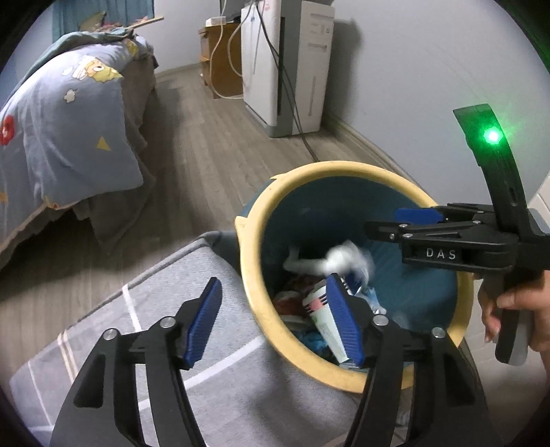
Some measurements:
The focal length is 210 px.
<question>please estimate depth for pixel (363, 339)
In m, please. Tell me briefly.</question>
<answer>0.067 m, roughly.</answer>
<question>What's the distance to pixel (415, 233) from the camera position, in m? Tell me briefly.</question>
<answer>Estimated at 0.130 m.</answer>
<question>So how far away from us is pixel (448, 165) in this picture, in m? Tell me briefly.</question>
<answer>0.419 m.</answer>
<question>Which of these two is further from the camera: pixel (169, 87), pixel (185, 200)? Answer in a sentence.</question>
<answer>Pixel (169, 87) is farther.</answer>
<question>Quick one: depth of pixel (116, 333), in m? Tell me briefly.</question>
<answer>About 0.060 m from the camera.</answer>
